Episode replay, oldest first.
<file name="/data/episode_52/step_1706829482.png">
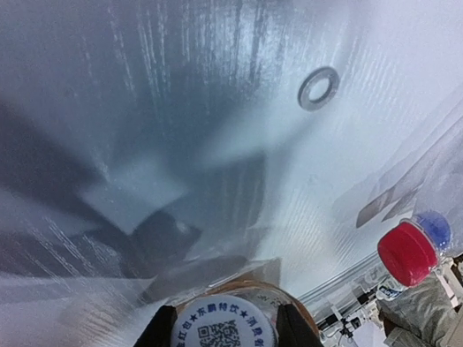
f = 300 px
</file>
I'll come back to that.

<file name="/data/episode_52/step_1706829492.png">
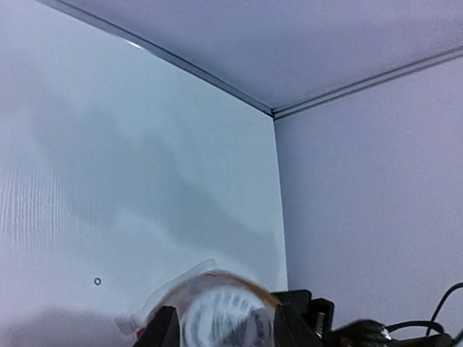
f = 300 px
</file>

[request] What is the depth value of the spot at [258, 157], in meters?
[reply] 0.892 metres.
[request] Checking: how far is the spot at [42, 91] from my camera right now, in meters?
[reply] 0.422 metres.
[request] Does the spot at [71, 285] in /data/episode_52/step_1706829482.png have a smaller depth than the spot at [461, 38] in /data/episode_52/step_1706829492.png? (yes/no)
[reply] Yes.
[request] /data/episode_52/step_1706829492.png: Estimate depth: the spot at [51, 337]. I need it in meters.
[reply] 0.348 metres.
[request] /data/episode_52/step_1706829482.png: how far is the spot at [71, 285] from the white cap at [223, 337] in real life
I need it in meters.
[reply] 0.051 metres.
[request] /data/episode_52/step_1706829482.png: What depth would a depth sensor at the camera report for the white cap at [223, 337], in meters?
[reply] 0.069 metres.
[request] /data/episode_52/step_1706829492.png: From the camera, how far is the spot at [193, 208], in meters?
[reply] 0.643 metres.
